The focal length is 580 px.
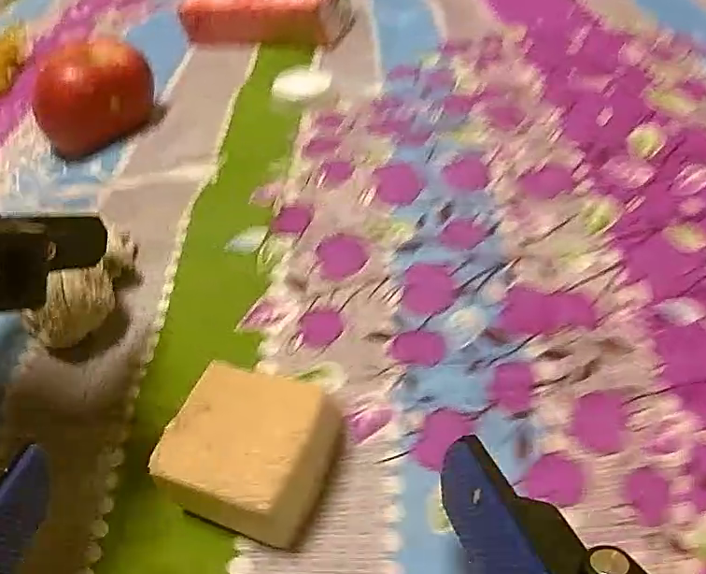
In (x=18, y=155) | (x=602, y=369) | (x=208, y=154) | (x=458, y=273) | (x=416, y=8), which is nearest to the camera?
(x=602, y=369)

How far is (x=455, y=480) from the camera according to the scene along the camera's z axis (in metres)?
0.117

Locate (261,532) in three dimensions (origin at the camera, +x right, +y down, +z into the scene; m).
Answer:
(-0.022, 0.064, 0.139)

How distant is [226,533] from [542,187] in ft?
0.616

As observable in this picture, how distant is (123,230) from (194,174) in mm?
50

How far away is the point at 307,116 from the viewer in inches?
12.12

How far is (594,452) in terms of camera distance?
0.160m

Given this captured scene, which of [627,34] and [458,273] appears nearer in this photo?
[458,273]

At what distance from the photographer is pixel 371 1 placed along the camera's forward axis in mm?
425

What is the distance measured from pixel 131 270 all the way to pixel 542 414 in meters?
0.176

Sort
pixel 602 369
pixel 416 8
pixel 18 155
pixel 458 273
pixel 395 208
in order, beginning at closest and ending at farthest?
pixel 602 369 → pixel 458 273 → pixel 395 208 → pixel 18 155 → pixel 416 8

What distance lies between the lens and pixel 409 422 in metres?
0.175

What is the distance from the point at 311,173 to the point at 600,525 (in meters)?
0.195

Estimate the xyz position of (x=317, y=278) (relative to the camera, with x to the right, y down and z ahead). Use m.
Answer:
(-0.014, -0.003, 0.221)

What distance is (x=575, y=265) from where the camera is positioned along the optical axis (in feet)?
0.690

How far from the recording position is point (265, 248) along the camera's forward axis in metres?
0.236

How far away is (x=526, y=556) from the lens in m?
0.083

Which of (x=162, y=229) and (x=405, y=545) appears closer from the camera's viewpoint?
(x=405, y=545)

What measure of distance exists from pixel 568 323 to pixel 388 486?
0.085m

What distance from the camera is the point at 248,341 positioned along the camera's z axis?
204 mm

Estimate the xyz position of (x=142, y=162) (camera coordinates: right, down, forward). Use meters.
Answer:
(-0.116, -0.071, 0.301)

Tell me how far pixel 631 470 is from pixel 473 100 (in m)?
0.211

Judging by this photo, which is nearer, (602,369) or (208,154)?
(602,369)
